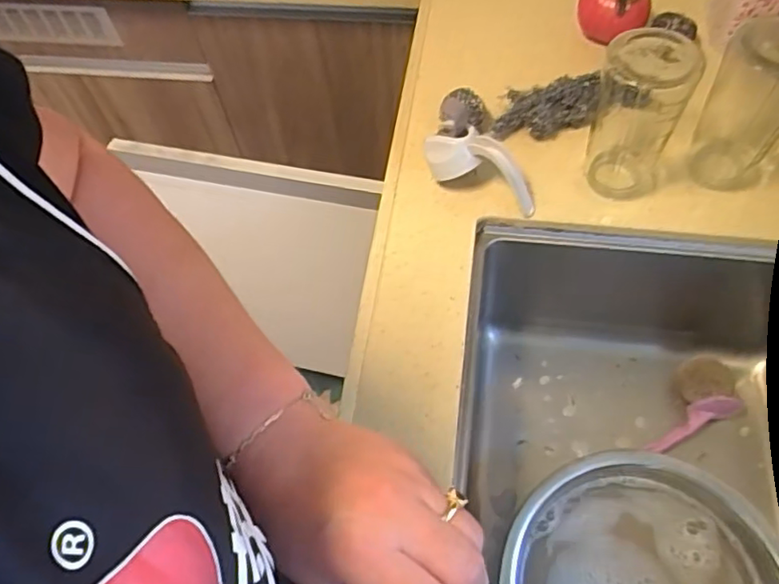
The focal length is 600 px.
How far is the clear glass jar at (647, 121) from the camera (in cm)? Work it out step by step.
Edges: (660, 28), (626, 200)
Physical size ~ 18.1 cm
Size in the image = sqrt((660 - 626)**2 + (200 - 28)**2) = 175 px
Distance = focal length * physical size / size in the image = 600 * 18.1 / 175 = 62.1 cm
